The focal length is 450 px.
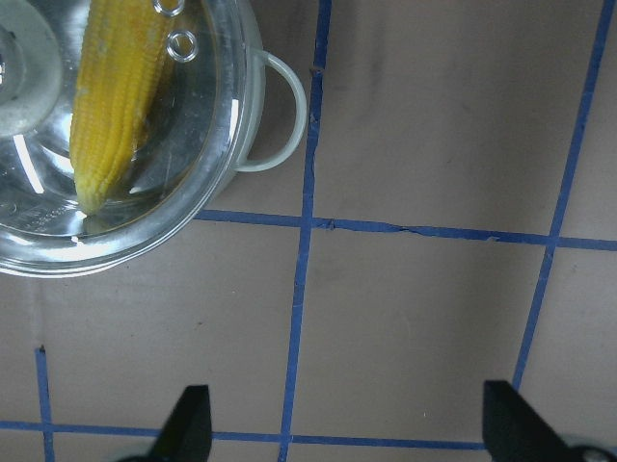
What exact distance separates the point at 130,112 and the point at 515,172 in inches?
12.81

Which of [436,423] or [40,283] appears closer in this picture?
[40,283]

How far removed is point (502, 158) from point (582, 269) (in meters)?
0.144

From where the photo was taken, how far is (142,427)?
46.0cm

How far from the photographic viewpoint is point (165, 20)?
0.281 meters

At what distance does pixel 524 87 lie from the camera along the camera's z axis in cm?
38.5

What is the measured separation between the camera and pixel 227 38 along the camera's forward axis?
0.806ft

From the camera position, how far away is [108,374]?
1.447 feet

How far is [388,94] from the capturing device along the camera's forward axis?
38.1 centimetres

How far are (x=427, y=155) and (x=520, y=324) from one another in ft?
0.664

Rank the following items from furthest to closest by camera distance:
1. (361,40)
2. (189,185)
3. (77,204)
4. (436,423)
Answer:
(436,423)
(361,40)
(77,204)
(189,185)

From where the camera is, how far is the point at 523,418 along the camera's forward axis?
0.120 meters

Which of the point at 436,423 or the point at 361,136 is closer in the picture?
the point at 361,136

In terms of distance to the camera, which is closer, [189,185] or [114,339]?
[189,185]

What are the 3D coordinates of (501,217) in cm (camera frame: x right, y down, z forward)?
(17.6, -1.0, 41.7)

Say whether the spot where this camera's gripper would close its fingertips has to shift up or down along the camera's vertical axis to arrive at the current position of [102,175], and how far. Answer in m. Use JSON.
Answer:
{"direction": "up", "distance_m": 0.096}

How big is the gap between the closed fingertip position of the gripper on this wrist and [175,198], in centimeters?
16.5

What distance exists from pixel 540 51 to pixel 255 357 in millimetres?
382

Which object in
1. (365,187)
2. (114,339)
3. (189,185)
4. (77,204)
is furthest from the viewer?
(114,339)

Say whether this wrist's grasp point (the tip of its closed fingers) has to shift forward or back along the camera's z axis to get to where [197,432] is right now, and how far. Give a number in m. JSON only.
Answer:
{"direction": "back", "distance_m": 0.032}

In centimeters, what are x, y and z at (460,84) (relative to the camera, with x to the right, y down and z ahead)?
(12.5, -12.4, 38.1)

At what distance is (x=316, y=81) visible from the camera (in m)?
0.375

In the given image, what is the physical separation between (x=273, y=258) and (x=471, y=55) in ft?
0.814

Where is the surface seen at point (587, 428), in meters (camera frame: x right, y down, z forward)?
(0.303, 0.223, 0.491)

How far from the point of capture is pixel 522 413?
12.2cm

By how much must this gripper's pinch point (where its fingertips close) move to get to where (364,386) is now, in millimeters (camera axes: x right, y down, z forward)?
(41, 104, 301)

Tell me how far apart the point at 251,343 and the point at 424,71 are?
0.298 meters
